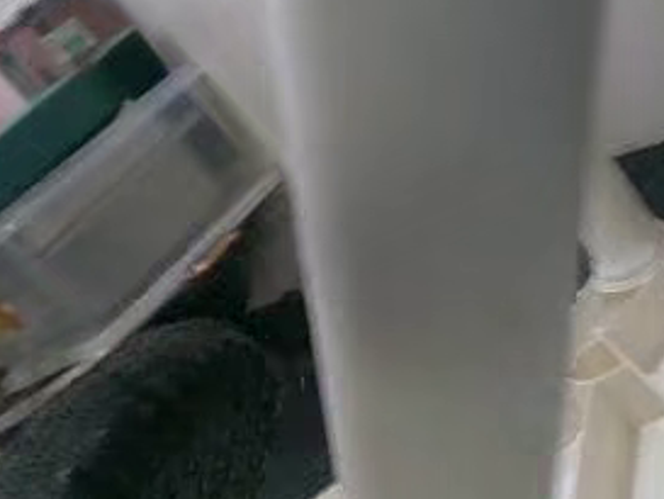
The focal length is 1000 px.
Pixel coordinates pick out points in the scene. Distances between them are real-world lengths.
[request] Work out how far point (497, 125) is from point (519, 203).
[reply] 0.9 cm
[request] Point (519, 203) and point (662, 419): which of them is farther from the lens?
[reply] point (662, 419)
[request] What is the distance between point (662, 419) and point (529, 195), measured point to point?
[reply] 35.5 cm
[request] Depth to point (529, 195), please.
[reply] 9.6 cm
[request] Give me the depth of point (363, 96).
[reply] 9.2 cm
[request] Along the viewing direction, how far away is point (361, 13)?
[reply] 8.8 cm
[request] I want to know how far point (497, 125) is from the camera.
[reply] 9.1 cm
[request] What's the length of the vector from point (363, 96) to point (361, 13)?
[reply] 0.8 cm
